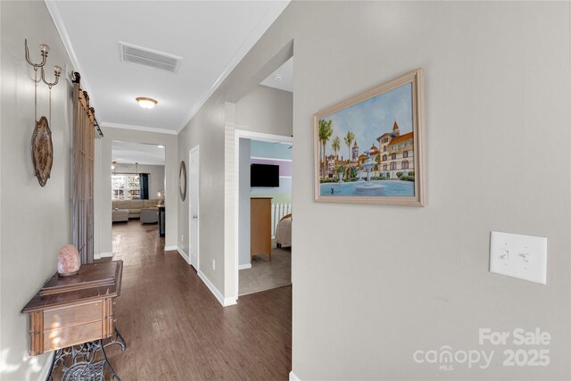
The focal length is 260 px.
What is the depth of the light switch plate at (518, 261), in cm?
73.4
